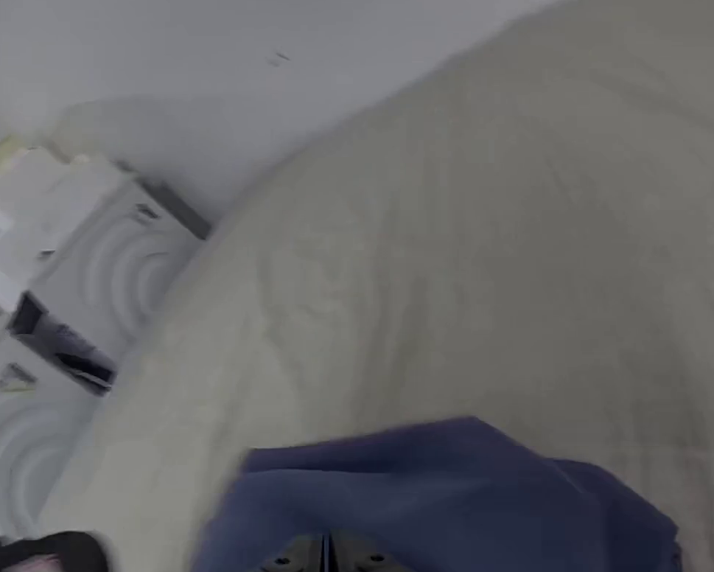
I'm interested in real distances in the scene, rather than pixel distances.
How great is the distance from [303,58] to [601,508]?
1180 millimetres

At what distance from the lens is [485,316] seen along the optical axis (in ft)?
0.80

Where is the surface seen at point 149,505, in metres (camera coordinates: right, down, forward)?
(-0.213, 0.220, 0.353)

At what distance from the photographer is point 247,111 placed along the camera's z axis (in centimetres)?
117.8

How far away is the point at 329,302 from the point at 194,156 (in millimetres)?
1151

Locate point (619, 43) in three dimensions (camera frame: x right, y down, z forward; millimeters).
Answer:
(295, -285, 371)

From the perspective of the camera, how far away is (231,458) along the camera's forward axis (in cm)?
31.5

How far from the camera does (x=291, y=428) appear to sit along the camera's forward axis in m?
0.29

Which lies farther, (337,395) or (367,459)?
(337,395)

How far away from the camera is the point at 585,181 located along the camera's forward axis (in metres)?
0.27

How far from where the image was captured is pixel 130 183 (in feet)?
4.05

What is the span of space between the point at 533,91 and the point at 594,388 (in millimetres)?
377

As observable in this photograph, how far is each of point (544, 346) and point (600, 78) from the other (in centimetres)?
31.7

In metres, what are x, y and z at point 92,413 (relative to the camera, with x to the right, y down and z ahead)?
(-0.656, 0.298, 0.865)

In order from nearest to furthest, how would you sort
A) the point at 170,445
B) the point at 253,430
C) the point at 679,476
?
1. the point at 679,476
2. the point at 253,430
3. the point at 170,445

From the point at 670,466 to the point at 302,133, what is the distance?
1229 mm

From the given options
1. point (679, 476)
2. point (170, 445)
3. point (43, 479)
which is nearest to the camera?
point (679, 476)

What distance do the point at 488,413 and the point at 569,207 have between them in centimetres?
15.4

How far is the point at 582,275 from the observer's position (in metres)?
0.22

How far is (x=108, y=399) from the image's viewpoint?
749 millimetres

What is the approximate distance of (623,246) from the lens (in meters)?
0.21

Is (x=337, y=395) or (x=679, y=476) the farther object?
(x=337, y=395)

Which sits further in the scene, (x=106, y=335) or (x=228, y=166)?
(x=228, y=166)
